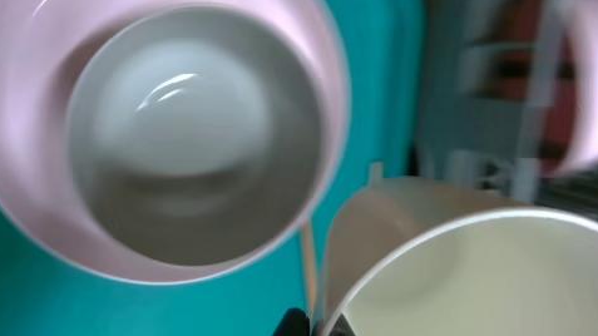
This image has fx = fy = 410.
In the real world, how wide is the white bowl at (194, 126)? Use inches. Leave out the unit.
5.1
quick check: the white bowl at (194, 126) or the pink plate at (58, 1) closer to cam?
pink plate
